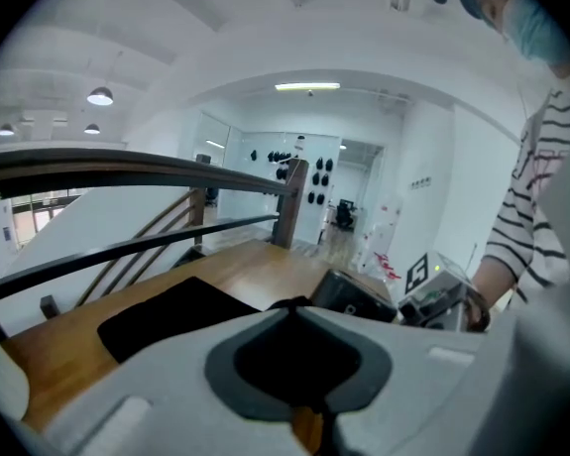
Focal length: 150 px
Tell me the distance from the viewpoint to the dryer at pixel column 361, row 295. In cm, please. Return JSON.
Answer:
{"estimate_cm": 10}
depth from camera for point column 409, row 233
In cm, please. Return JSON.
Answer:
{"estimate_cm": 143}
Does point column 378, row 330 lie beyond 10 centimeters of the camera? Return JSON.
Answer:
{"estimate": false}
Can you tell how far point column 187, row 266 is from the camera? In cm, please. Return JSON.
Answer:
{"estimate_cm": 39}
